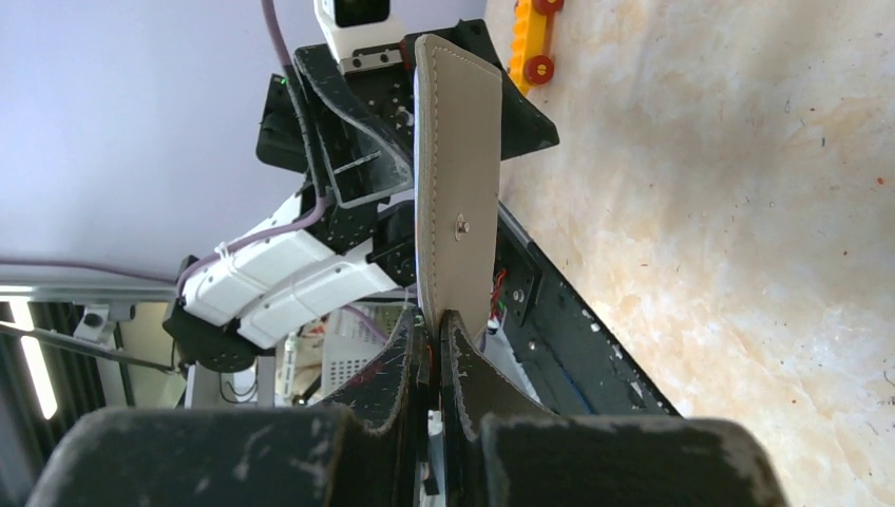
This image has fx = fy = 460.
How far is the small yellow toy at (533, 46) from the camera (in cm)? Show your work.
Real size ≈ 3.8 cm
Endpoints: (511, 44), (548, 48)
Size in the image = √((548 − 511)² + (48 − 44)²) = 37 px
Depth = focal length × real size / size in the image = 460 × 3.8 / 37 = 47.2 cm
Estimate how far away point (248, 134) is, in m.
0.700
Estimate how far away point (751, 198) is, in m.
0.233
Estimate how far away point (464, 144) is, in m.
0.134
